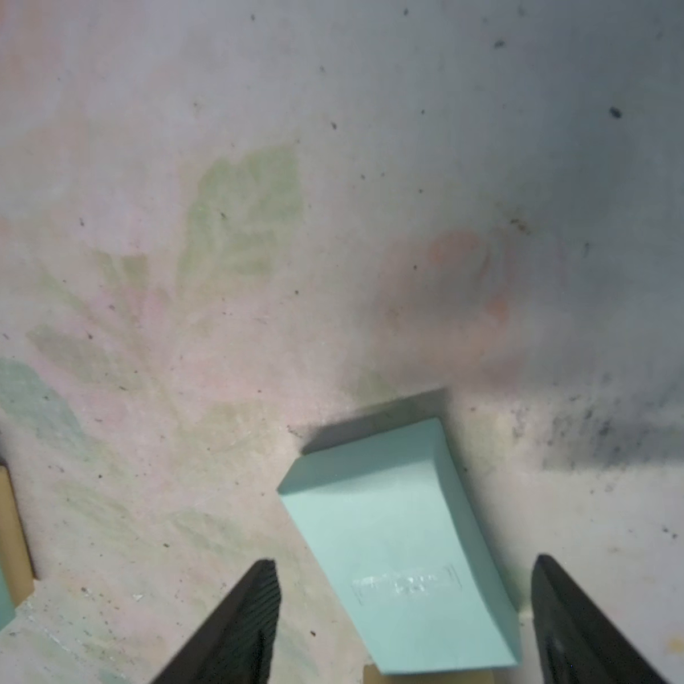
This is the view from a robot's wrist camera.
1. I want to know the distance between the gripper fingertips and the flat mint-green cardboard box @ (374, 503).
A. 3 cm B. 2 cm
B
